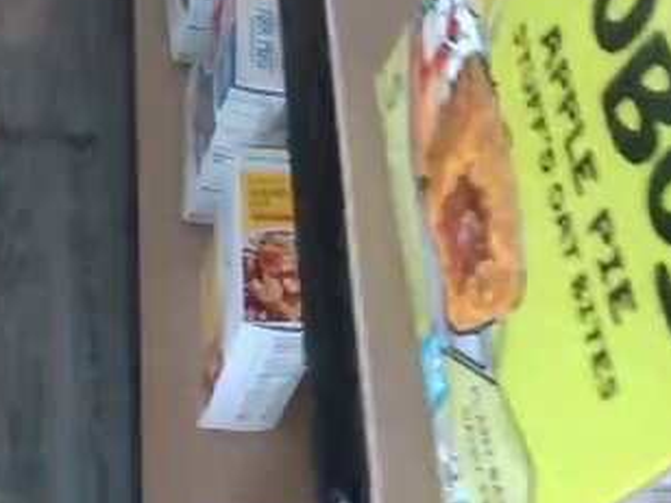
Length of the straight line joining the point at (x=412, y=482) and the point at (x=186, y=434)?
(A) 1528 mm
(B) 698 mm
(B)
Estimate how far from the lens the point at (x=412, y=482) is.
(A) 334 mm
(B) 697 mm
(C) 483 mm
(A)
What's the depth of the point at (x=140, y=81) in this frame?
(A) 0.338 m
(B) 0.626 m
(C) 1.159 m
(C)
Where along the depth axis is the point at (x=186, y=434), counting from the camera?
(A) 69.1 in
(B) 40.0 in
(B)
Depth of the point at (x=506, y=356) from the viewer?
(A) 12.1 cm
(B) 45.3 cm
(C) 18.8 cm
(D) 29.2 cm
(D)
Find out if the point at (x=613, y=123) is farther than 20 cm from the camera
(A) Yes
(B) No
(A)
